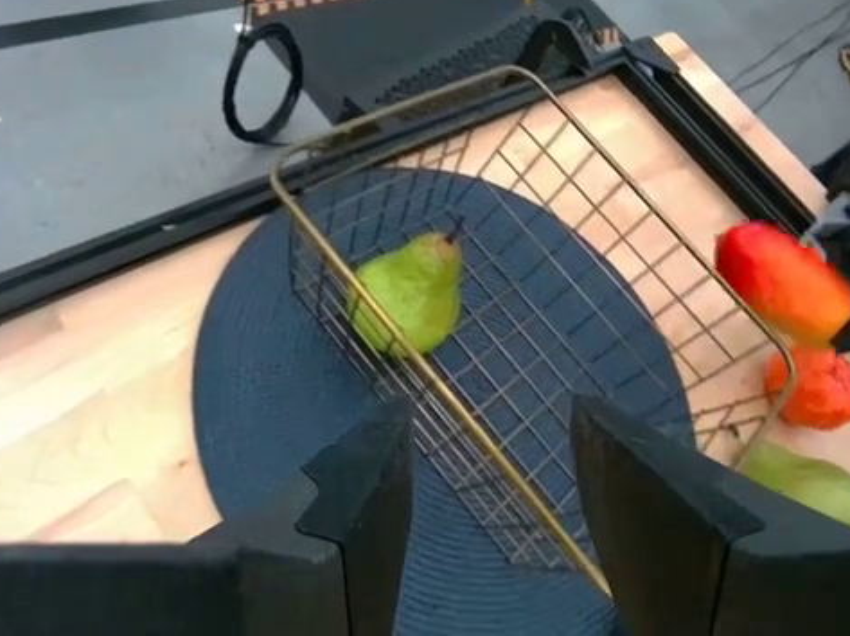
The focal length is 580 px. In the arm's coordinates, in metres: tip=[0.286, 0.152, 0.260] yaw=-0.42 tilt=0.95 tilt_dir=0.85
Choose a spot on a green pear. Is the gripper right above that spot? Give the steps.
Green pear: pixel (405, 297)
Spot straight below the gripper: (275, 581)
Error right in the picture: about 0.046 m
Error up in the picture: about 0.154 m
Picture right, in the arm's axes = (cos(yaw), sin(yaw)) = (cos(-0.42), sin(-0.42)) = (0.913, -0.408)
Picture up, in the arm's axes = (-sin(yaw), cos(yaw)) = (0.408, 0.913)
Move = error right * picture right + error up * picture up = 0.046 * (0.913, -0.408) + 0.154 * (0.408, 0.913) = (0.105, 0.122) m
New position = tip + move = (0.286, 0.152) + (0.105, 0.122) = (0.391, 0.274) m
Length of the move = sqrt(0.105^2 + 0.122^2) = 0.161 m
Lined up (within 0.02 m)? 0.161 >= 0.02, so no
